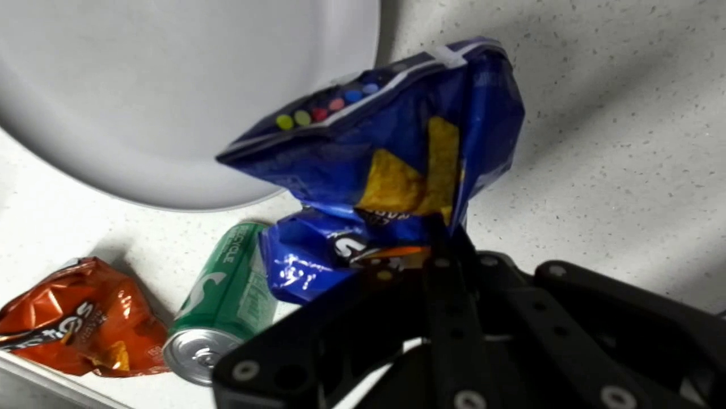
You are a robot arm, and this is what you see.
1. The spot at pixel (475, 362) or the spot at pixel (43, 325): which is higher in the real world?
The spot at pixel (475, 362).
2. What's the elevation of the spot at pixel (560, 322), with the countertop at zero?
About 19.0 cm.
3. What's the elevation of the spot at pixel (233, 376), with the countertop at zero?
About 20.3 cm.
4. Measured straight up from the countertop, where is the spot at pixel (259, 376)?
About 20.3 cm.
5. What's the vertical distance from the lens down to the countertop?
About 25.4 cm.
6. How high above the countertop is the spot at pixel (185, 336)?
About 10.3 cm.
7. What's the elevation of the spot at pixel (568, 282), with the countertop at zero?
About 16.7 cm.
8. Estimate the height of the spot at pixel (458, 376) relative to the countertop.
About 20.7 cm.
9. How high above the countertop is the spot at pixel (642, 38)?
About 0.0 cm.
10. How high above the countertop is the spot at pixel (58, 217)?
About 0.0 cm.
